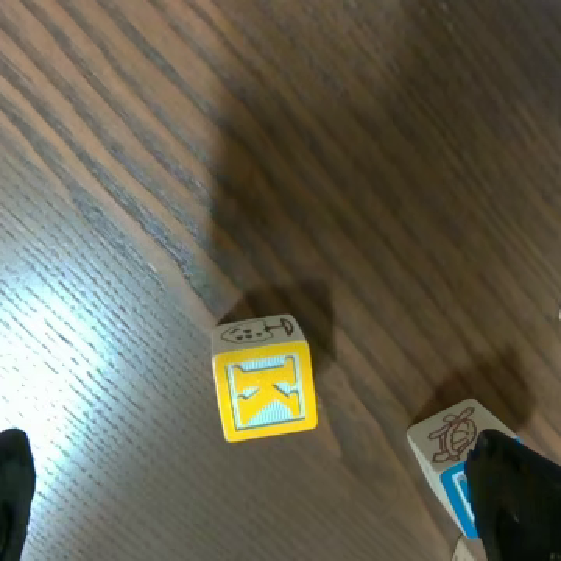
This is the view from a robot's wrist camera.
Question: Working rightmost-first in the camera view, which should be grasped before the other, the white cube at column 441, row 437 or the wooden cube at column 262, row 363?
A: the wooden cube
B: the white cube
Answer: B

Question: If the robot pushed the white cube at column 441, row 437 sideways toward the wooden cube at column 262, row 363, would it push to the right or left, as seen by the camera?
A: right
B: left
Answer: B

